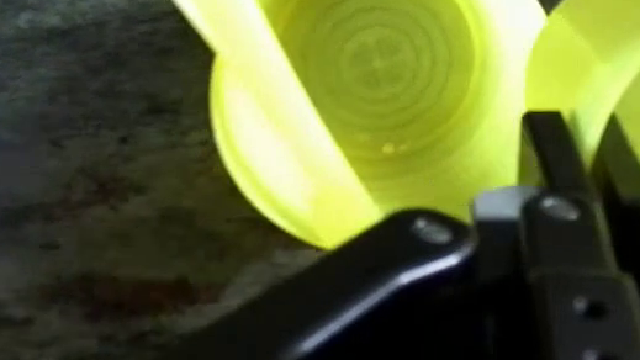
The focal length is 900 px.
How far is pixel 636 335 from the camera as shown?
9.3cm

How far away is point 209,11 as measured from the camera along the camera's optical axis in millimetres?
279

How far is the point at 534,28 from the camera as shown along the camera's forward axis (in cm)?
29.6

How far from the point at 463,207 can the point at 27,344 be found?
191mm

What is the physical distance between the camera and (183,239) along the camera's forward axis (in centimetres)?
37.7

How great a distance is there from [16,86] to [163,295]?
0.341 ft

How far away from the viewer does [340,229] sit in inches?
12.58

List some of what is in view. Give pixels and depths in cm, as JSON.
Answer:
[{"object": "yellow bowl", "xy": [395, 41], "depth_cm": 33.9}, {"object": "yellow utensil", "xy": [259, 78], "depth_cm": 29.1}]

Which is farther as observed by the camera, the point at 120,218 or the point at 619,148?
the point at 120,218

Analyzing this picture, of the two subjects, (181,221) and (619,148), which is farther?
(181,221)

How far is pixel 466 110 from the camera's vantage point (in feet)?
1.16

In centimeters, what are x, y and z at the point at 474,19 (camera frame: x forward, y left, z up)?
(33.8, -5.9, 6.1)

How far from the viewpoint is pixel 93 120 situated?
0.35 m

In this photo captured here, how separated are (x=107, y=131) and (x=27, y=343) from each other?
0.10m

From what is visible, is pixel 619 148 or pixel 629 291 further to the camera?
pixel 619 148

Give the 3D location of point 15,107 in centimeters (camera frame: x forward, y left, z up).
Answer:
(35.0, 11.3, 2.8)

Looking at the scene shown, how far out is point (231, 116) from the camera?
0.30 m
